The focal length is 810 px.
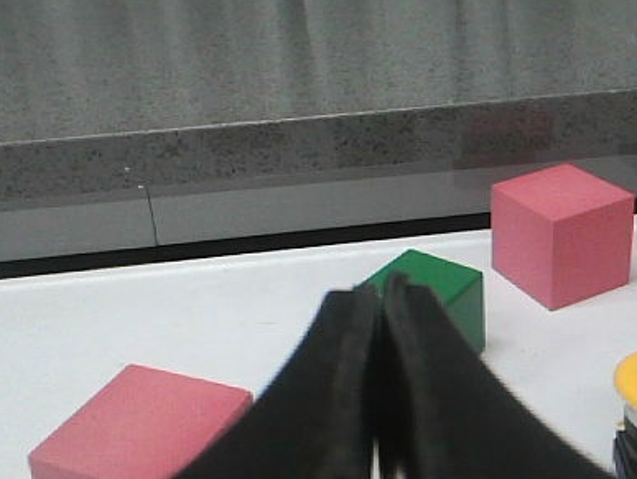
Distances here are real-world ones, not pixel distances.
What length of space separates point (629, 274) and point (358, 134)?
19.4 centimetres

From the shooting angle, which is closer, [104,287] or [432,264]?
[432,264]

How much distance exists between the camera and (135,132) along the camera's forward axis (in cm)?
52.8

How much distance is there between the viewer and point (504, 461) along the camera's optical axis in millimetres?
73

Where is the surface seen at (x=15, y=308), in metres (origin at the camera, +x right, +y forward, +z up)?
(-0.191, 0.539, -0.042)

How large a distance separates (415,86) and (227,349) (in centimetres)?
22.8

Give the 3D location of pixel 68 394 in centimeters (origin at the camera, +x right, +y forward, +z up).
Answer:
(-13.2, 45.5, -8.1)

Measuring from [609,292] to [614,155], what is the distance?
111 millimetres

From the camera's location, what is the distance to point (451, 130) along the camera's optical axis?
1.739ft

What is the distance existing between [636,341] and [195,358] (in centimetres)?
24.5

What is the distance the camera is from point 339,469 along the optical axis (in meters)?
0.07

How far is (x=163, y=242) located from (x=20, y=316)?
0.336ft

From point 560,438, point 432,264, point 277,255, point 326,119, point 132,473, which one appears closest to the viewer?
point 560,438

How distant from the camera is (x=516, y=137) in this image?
0.53 meters

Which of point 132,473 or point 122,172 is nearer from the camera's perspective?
point 132,473

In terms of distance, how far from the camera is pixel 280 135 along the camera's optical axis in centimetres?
53.0

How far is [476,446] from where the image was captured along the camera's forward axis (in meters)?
0.08

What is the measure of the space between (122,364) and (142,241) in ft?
0.41

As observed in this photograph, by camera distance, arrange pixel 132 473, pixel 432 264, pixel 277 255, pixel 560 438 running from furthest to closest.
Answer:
pixel 277 255 → pixel 432 264 → pixel 132 473 → pixel 560 438

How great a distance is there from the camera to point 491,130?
0.53 meters

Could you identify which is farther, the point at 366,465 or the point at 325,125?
the point at 325,125

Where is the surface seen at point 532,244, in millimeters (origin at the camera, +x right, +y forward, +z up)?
(126, 470, -3)

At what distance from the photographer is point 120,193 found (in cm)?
55.4
